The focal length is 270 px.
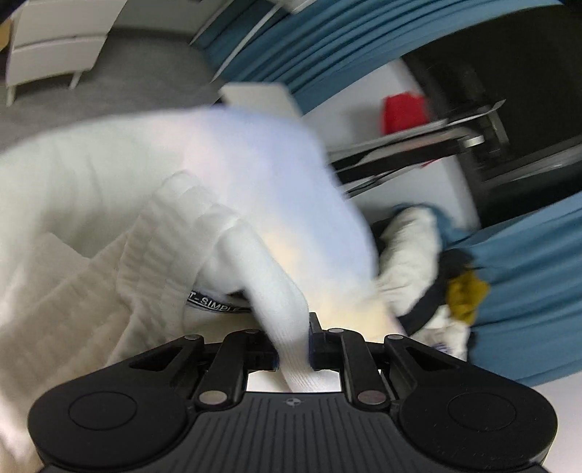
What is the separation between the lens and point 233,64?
1293 mm

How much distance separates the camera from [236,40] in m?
1.175

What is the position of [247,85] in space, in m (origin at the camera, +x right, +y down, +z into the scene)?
(-0.162, -0.571, 0.791)

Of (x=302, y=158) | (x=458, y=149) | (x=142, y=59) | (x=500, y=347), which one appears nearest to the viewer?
(x=302, y=158)

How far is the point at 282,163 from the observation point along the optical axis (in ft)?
1.070

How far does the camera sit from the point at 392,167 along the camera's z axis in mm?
653

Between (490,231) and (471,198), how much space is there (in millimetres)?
235

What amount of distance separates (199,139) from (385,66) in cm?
133.0

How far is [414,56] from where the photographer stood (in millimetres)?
1067

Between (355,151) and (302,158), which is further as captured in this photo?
(355,151)

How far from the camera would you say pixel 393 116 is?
39.94 inches

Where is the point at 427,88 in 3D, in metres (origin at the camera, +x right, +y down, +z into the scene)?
(0.697, -0.875, 1.123)

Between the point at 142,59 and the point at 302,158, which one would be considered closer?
the point at 302,158

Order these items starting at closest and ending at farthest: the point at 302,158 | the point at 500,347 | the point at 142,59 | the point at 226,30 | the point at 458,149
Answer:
the point at 302,158 → the point at 458,149 → the point at 142,59 → the point at 226,30 → the point at 500,347

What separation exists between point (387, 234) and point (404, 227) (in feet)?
0.242

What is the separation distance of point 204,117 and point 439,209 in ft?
4.157

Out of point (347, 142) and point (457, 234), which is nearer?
point (457, 234)

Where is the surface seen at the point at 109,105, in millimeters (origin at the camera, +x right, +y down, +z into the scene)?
(-757, -609, 805)

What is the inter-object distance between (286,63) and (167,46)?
2.359 ft

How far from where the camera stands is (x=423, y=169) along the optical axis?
1.267 metres

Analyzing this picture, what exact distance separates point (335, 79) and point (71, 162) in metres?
1.377

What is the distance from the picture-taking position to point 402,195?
1.364 m

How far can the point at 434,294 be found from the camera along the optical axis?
1.016 metres
